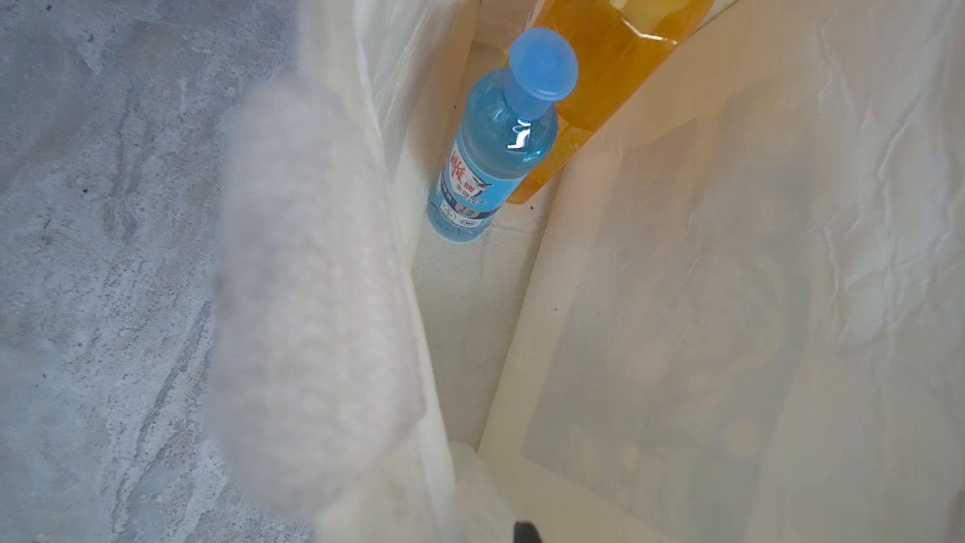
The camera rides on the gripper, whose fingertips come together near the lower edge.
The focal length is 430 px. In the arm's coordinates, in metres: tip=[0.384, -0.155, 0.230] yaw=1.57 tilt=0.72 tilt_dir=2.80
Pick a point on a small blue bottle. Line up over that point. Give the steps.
Small blue bottle: pixel (506, 135)
Where the gripper would land: (399, 440)
Gap right in the image ≈ 0.033 m
Gap up in the image ≈ 0.145 m
Image right, in the arm's axes = (cos(yaw), sin(yaw)) = (cos(1.57), sin(1.57)) = (0.001, 1.000)
Image up, in the arm's axes = (-sin(yaw), cos(yaw)) = (-1.000, 0.001)
Move = gap right · image right + gap up · image up = 0.033 · (0.001, 1.000) + 0.145 · (-1.000, 0.001) = (-0.145, 0.033) m
New position = tip + move = (0.384, -0.155) + (-0.145, 0.033) = (0.239, -0.122) m
Distance to move = √((-0.145)² + 0.033²) = 0.149 m
Lined up before the move (within 0.02 m)? 0.149 ≥ 0.02, so no
